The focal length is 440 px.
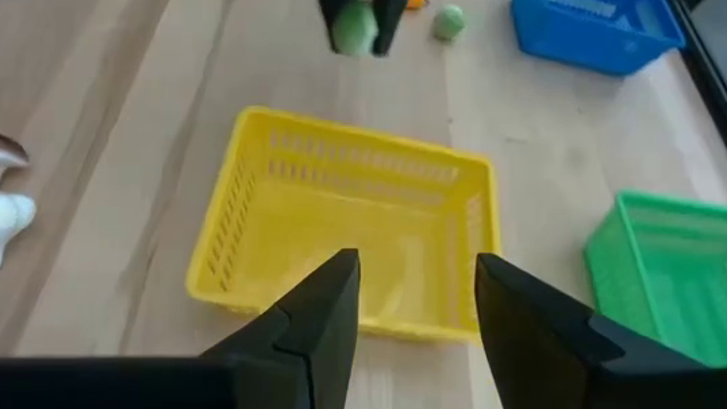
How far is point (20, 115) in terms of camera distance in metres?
0.276

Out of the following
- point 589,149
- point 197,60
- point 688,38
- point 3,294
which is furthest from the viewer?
point 688,38

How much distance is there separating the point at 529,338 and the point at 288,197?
0.733ft

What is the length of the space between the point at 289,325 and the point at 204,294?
13.8 centimetres

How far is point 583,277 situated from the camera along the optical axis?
1.012ft

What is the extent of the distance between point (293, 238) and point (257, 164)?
0.050 m

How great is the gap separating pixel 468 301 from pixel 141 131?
23.1 cm

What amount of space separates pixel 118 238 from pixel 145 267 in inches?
0.96

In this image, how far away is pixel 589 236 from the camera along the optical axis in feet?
1.074

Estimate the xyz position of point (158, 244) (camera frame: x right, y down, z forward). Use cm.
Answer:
(-11.7, 2.3, 25.6)

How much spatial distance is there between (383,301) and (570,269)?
144mm

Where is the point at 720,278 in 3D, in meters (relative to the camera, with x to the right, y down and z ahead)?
(0.281, 0.059, 0.333)

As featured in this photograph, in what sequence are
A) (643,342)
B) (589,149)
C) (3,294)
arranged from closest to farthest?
1. (643,342)
2. (3,294)
3. (589,149)

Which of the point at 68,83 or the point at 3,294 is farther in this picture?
the point at 68,83

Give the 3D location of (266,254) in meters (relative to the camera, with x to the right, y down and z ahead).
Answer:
(-0.057, 0.030, 0.264)

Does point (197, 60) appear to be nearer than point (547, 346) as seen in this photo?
No

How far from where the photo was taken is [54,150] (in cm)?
27.0

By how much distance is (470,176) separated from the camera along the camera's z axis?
269mm

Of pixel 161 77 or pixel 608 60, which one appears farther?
pixel 608 60

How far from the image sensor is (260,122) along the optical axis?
249 millimetres

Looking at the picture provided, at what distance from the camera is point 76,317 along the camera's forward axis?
0.751 ft

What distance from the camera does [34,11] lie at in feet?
1.040

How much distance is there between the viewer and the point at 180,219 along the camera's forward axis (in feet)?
0.872
